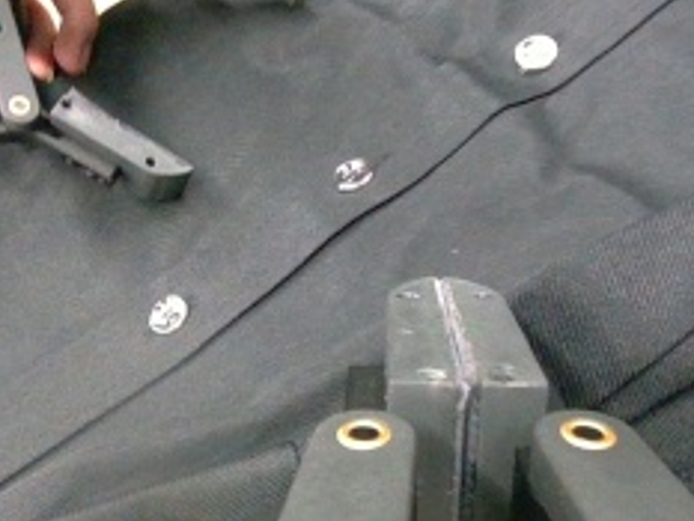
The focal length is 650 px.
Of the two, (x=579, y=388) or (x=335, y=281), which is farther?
(x=335, y=281)

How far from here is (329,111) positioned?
0.20 meters

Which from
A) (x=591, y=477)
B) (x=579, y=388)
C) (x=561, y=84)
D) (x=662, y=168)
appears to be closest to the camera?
(x=591, y=477)

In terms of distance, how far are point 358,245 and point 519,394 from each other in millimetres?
98

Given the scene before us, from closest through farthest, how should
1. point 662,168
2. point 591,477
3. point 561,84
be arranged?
point 591,477, point 662,168, point 561,84

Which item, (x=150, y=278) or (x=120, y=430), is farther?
(x=150, y=278)

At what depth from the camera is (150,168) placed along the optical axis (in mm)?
189

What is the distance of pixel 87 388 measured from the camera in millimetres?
177

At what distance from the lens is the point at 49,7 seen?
25.5 cm

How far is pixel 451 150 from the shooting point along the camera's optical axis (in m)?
0.18

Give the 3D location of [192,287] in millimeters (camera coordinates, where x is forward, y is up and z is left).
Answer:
(183, -8, 43)

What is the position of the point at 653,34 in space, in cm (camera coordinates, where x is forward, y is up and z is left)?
(18.0, 6.4, -8.7)

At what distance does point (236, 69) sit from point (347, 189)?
8.1 centimetres

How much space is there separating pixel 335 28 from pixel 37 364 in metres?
0.14

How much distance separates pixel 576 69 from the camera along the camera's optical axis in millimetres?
181

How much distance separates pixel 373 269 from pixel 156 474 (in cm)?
7.3

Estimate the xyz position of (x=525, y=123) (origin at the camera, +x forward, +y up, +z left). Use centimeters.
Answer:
(17.5, 3.7, -4.9)

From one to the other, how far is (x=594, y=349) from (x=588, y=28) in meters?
0.11

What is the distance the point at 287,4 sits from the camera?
24.6cm

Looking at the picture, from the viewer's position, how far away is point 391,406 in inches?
3.18

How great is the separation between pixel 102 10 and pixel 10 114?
13.0cm

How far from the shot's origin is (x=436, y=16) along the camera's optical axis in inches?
8.39

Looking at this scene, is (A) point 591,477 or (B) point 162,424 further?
(B) point 162,424
